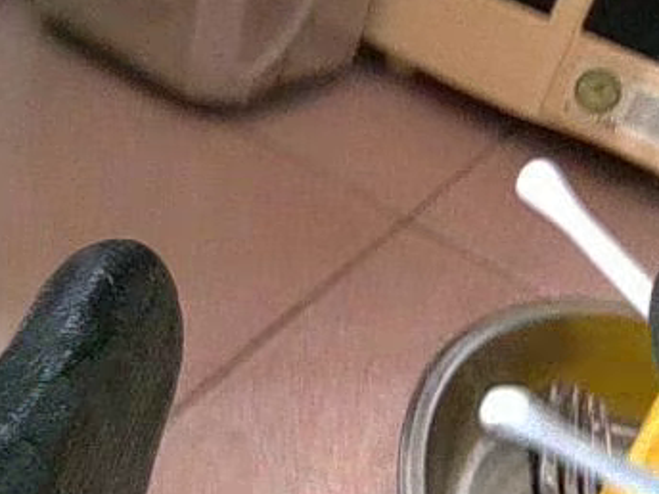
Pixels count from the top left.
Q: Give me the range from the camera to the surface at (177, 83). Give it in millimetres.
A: 300 mm
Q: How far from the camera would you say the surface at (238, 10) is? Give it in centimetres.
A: 28 cm
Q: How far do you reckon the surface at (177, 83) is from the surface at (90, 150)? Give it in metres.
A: 0.05 m
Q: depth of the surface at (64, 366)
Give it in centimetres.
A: 7 cm
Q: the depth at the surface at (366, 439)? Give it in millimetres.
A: 198 mm
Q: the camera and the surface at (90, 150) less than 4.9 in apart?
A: no
